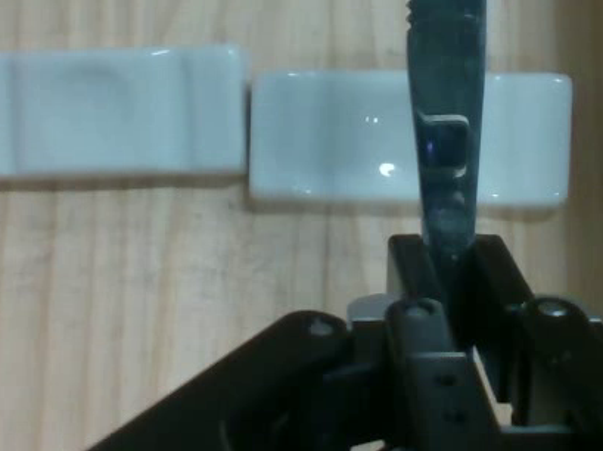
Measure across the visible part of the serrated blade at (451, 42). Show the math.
Real size ≈ 1.5 cm
Edge pixels: (407, 42), (485, 43)
Apparent size = √((485 − 407)² + (43 − 42)²) = 78 px
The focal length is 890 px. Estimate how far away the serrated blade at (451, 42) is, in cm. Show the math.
Distance = focal length × real size ÷ apparent size = 890 × 1.5 ÷ 78 = 17.1 cm
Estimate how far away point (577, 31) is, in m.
0.324
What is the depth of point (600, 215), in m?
0.310
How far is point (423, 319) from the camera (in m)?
0.133
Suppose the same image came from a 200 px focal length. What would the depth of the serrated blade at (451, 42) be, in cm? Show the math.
Distance = focal length × real size ÷ apparent size = 200 × 1.5 ÷ 78 = 3.8 cm
